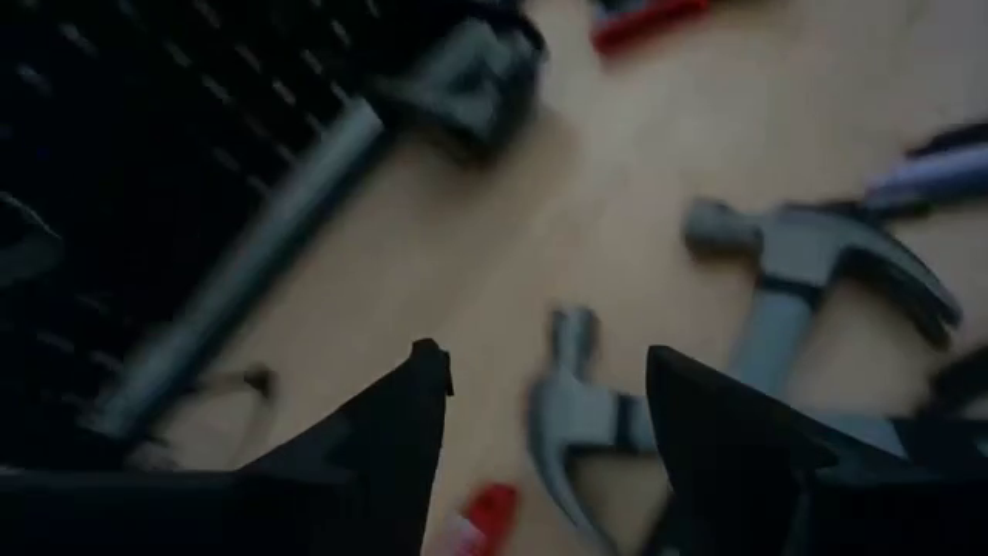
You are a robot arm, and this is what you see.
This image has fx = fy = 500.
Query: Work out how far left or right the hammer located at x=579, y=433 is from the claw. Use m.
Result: Roughly 0.025 metres right for the hammer located at x=579, y=433.
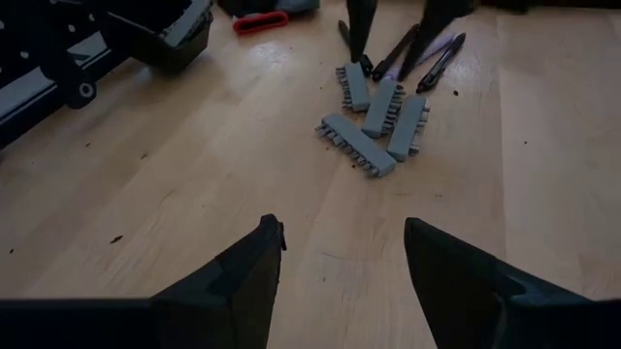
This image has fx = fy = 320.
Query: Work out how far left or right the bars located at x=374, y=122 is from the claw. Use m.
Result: Roughly 0.046 metres right for the bars located at x=374, y=122.
